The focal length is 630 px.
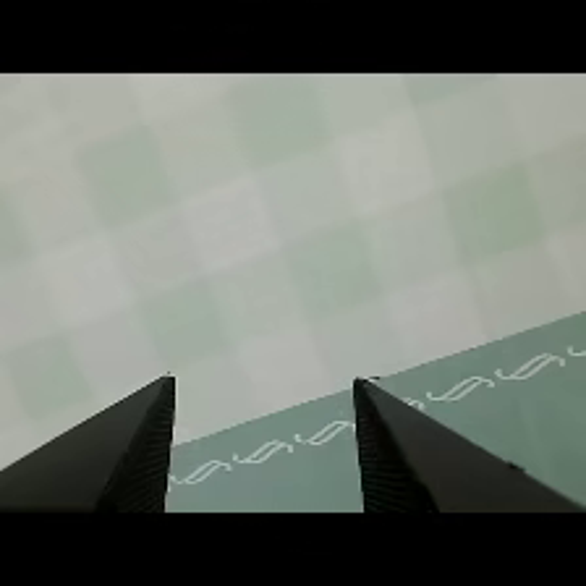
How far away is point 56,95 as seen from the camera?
299 mm

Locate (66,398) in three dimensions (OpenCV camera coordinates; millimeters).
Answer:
(-109, 51, 331)

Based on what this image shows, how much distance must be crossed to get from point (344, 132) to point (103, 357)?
16.5cm

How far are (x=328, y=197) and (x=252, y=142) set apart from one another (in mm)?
44

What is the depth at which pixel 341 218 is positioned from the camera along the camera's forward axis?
0.300 meters

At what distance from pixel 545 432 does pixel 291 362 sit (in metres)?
0.131

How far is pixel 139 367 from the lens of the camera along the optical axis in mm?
324

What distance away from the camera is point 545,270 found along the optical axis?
0.974 ft

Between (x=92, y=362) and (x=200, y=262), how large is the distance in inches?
3.08

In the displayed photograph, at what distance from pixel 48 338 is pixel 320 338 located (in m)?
0.140

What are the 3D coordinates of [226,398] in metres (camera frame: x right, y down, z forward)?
(-0.024, 0.049, 0.323)

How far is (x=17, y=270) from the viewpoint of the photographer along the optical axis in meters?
0.319

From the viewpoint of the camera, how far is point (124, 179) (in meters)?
0.304

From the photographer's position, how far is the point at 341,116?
0.951 feet

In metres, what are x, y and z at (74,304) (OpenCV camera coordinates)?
(-0.101, 0.001, 0.320)

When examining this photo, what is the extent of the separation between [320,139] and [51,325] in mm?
165

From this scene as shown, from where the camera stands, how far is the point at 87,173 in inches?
12.02

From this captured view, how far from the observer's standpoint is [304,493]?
330 mm
